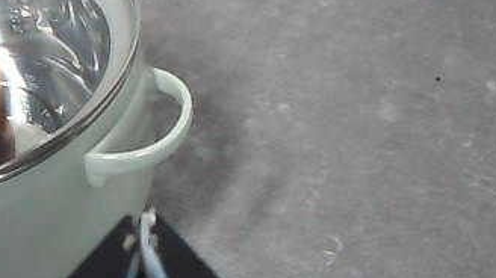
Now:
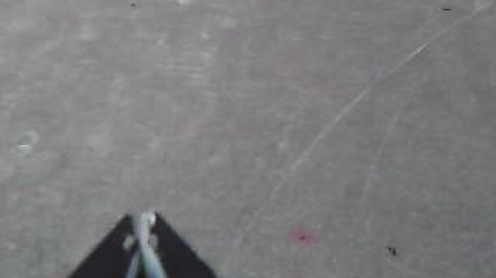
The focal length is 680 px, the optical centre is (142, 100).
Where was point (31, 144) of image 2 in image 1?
[335, 252]
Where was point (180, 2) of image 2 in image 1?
[489, 87]
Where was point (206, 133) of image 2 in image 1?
out of view
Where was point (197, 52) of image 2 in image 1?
out of view
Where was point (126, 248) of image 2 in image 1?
on the gripper
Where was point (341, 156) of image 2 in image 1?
out of view
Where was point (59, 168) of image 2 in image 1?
out of view
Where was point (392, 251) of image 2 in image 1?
out of view
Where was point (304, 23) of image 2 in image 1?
out of view
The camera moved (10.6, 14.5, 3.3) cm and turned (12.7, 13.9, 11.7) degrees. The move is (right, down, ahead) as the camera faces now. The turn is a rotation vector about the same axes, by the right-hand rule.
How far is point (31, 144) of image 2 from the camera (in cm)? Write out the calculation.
Same point in image 1: (335, 252)
Lens distortion: small
With the camera's turn undone = (335, 252) rotated by (-12.7, -13.9, -11.7) degrees = (216, 382)
Disparity in y = 382 − 144 = 238 px
Pixels from centre = 382 − 100 = 282 px
Depth = (focal length × move down − pixels from centre × move ahead) / disparity = (680 × 14.5 − 282 × 3.3) / 238 = (9860 − 930.6) / 238 = 8929.4 / 238 = 37.5 cm
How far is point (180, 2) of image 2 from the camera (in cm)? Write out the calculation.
Same point in image 1: (489, 87)
Lens distortion: small
With the camera's turn undone = (489, 87) rotated by (-12.7, -13.9, -11.7) degrees = (309, 184)
Disparity in y = 184 − 2 = 182 px
Pixels from centre = 184 − 100 = 84 px
Depth = (focal length × move down − pixels from centre × move ahead) / disparity = (680 × 14.5 − 84 × 3.3) / 182 = (9860 − 277.2) / 182 = 9582.8 / 182 = 52.7 cm
